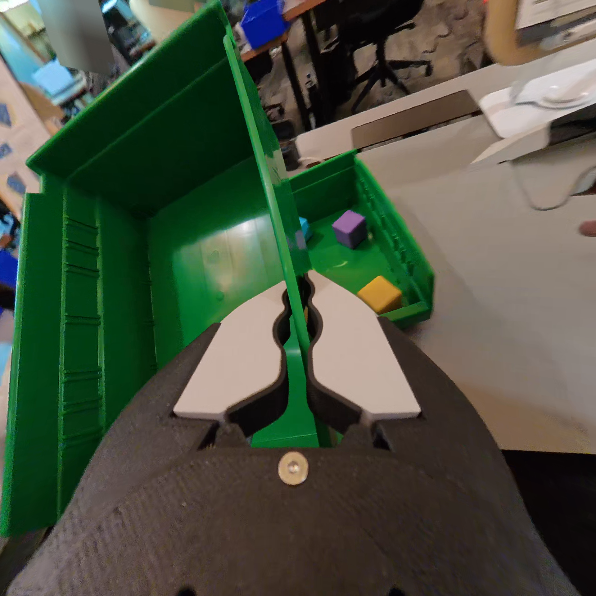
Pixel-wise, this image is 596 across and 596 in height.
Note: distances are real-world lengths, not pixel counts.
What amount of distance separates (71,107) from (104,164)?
570.6 cm

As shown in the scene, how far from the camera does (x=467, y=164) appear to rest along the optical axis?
0.447 m

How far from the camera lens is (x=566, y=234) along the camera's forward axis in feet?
1.081

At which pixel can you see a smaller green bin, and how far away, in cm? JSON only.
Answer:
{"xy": [399, 245], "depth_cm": 32.7}

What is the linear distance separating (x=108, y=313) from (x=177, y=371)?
20.8 cm

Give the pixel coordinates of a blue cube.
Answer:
(304,228)

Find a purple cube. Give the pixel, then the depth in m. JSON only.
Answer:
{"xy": [349, 228], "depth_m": 0.407}

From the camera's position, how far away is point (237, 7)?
1.691 m

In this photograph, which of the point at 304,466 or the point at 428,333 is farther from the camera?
the point at 428,333

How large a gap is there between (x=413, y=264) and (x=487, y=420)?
185 mm

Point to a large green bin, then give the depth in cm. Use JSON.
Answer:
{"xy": [135, 180], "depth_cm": 25.4}

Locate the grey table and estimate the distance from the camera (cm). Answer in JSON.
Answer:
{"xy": [483, 322], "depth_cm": 31.2}

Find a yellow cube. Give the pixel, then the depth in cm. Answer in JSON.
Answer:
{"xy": [380, 294], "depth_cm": 33.2}

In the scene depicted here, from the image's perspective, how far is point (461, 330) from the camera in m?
0.317

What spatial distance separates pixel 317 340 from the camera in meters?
0.086

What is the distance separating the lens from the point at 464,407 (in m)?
0.065

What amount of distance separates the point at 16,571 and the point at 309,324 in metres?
0.615

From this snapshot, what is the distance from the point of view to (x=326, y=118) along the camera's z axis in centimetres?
196.9

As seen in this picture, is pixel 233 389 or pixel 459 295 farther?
pixel 459 295

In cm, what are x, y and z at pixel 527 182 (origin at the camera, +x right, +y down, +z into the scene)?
(17.4, -8.8, 19.0)

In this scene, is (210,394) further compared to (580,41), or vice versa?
(580,41)

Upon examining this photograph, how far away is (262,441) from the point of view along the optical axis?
0.656 feet

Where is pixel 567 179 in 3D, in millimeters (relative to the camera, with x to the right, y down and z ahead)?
(189, -83, 176)
